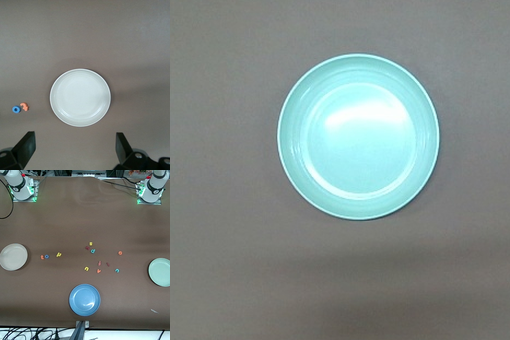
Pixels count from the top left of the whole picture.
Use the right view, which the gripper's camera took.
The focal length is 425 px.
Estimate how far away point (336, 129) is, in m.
0.533
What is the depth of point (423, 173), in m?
0.523
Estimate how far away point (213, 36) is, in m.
0.526
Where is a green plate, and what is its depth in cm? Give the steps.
Location: (358, 136)
Endpoints: (300, 79), (416, 195)
Apparent span = √((416 − 300)² + (195 − 79)²) = 164 px
True span ≈ 19.9 cm
Depth = focal length × true span / apparent span = 425 × 19.9 / 164 = 51.6 cm
